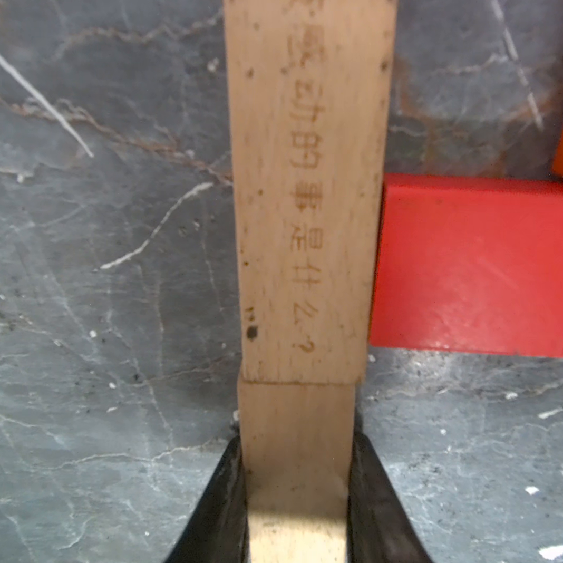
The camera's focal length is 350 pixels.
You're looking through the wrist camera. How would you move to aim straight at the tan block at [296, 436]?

left by 0.001 m, up by 0.023 m

